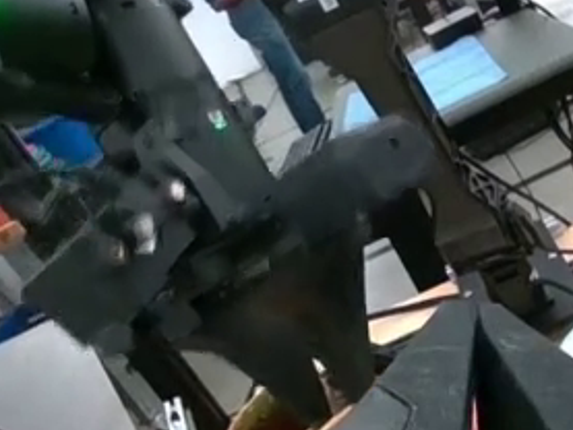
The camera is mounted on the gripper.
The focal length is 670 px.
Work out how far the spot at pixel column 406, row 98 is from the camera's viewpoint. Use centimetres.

approx. 54.8 centimetres

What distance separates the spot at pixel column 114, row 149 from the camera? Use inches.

approx. 10.7 inches

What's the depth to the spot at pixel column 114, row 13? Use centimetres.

approx. 26.5 centimetres

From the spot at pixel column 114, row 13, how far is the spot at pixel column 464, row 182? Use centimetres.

approx. 39.1 centimetres

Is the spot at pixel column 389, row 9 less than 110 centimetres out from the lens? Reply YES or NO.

YES

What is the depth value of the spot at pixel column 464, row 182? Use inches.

approx. 23.0 inches

